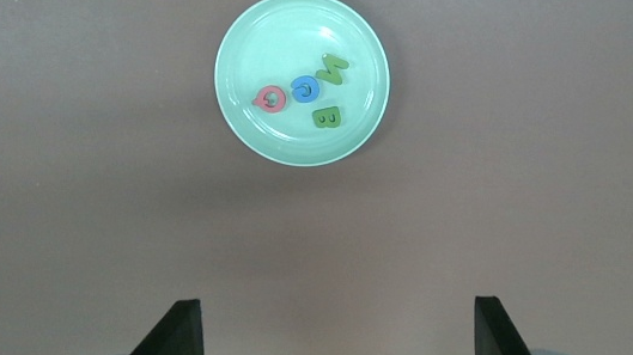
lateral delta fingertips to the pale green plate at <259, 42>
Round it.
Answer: 11 cm to the left.
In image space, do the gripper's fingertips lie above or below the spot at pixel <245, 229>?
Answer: Below.
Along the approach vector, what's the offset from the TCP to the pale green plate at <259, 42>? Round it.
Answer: 39 cm.
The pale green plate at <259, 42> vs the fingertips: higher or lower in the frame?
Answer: Higher.
